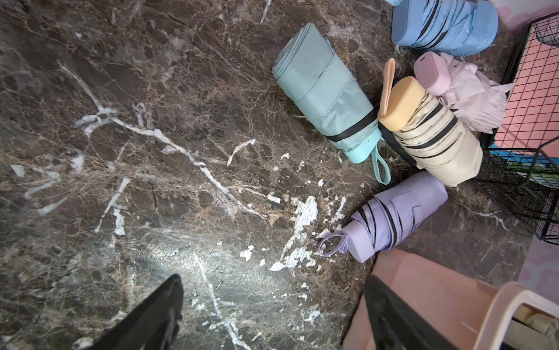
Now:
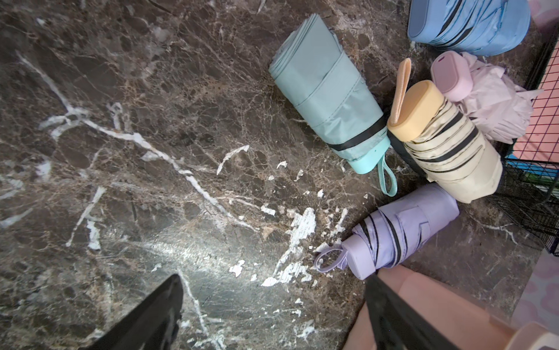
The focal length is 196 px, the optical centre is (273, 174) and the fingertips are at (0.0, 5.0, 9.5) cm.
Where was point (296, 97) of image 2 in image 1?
[296, 94]
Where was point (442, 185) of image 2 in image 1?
[430, 170]
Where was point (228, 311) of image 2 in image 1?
[239, 294]
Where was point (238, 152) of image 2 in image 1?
[246, 145]
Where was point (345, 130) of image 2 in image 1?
[340, 122]
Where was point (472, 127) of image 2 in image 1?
[452, 116]
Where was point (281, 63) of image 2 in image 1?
[283, 65]
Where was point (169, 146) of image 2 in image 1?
[186, 141]
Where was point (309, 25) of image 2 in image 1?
[306, 32]
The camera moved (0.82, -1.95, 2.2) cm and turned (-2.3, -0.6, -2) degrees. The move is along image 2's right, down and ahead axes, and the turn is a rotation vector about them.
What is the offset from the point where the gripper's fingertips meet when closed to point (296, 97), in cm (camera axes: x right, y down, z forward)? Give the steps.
Same point in image 1: (296, 94)
Lens distortion: small, but non-square pixels can throw off triangulation
Depth by eye: about 18.3 cm
Right of the camera: about 2.2 cm
Down from the camera: about -6.8 cm
From the fingertips = (right, down, depth) - fingertips = (2.2, -6.8, 18.3) - (0.0, 5.0, 9.5) = (2.2, -11.8, 8.8) cm
If I closed now, would that point be between the fingertips? no
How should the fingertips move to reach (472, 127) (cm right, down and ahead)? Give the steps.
Same point in image 1: (452, 116)
Lens distortion: small, but non-square pixels can throw off triangulation
Depth by eye: about 19.8 cm
Right of the camera: about 20.3 cm
Down from the camera: about -4.5 cm
From the fingertips = (right, down, depth) - fingertips = (20.3, -4.5, 19.8) - (0.0, 5.0, 9.5) = (20.3, -9.5, 10.3) cm
If I closed now, would that point be between the fingertips? no
